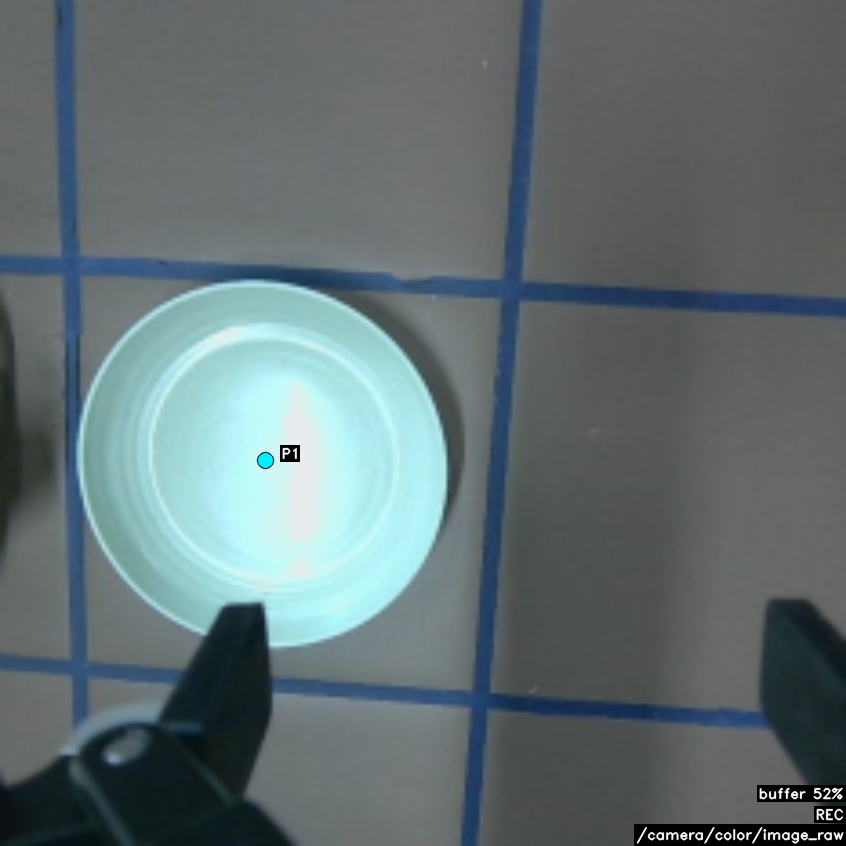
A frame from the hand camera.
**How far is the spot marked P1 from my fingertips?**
12.4 inches

